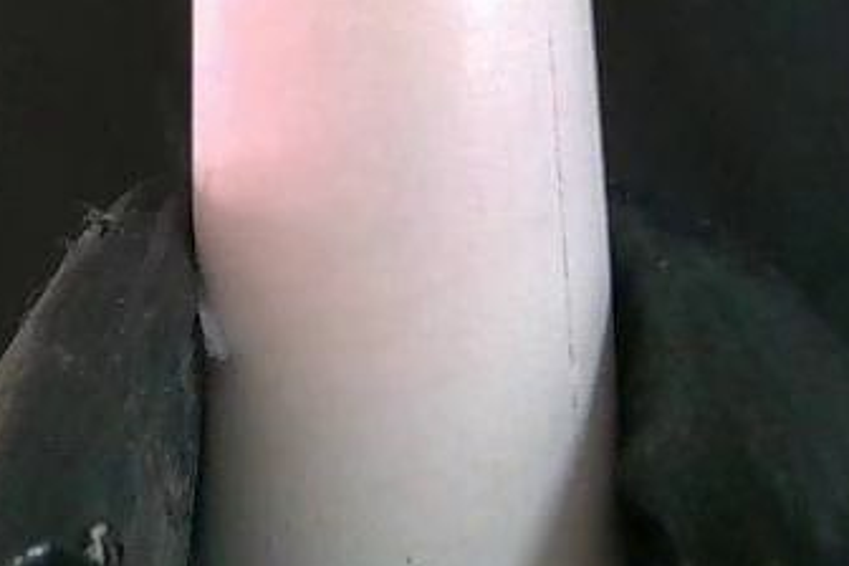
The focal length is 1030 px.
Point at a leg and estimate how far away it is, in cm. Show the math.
Position in the image: (382, 127)
Edges: (193, 151), (600, 151)
Span in the image = 600 − 193 = 407 px
Actual span ≈ 3.3 cm
Depth = focal length × actual span / span in the image = 1030 × 3.3 / 407 = 8.4 cm
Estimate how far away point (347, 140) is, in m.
0.077
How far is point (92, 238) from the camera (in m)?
0.084
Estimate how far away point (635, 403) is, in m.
0.071
